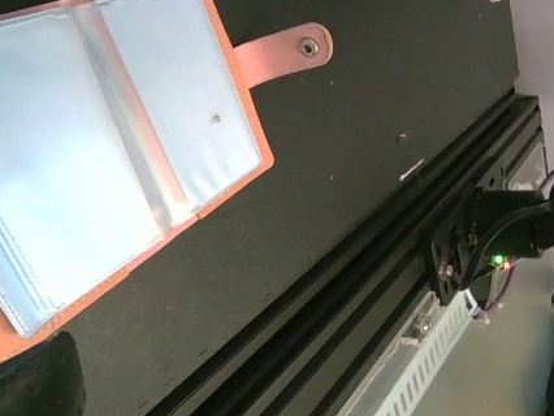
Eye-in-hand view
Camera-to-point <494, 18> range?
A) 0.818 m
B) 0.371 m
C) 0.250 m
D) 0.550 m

D)

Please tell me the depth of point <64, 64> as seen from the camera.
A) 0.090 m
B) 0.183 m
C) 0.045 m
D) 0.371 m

B)

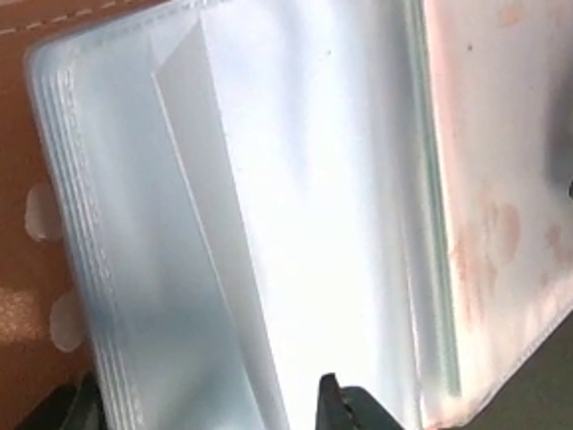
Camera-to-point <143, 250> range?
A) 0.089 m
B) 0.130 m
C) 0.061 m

A)

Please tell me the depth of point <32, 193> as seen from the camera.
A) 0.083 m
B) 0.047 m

A)

